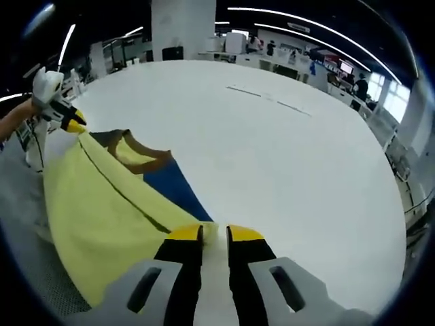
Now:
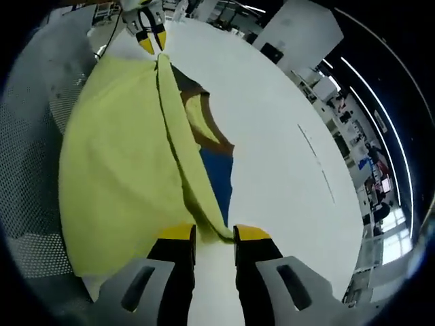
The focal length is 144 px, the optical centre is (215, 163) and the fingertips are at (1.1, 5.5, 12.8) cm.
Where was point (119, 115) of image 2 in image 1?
[76, 200]
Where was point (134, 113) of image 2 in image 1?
[84, 191]
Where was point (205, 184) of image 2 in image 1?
[163, 203]
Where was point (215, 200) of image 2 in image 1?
[180, 209]
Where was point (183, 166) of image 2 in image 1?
[136, 202]
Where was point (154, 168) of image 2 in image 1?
[118, 219]
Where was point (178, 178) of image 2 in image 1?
[139, 212]
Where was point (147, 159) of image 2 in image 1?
[110, 217]
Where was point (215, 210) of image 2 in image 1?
[184, 218]
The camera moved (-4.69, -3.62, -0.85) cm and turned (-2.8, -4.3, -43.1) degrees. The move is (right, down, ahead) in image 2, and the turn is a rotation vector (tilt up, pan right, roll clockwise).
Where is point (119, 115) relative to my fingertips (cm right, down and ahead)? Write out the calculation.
Same point in image 1: (76, 200)
Lens distortion: too large to triangulate
Estimated depth ≈ 15.3 cm
Right of the camera ≈ -12.7 cm
Down from the camera ≈ -6.4 cm
From the fingertips = (right, down, depth) − fingertips = (-12.7, -6.4, 15.3) − (1.1, 5.5, 12.8) = (-13.8, -11.9, 2.5) cm
Would closing now pinch that exact spot? no
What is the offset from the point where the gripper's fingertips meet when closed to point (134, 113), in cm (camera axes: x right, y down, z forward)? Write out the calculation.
Same point in image 1: (84, 191)
Lens distortion: too large to triangulate
Estimated depth ≈ 16.4 cm
Right of the camera ≈ -11.0 cm
Down from the camera ≈ -6.8 cm
From the fingertips = (right, down, depth) − fingertips = (-11.0, -6.8, 16.4) − (1.1, 5.5, 12.8) = (-12.1, -12.3, 3.6) cm
Would closing now pinch that exact spot? no
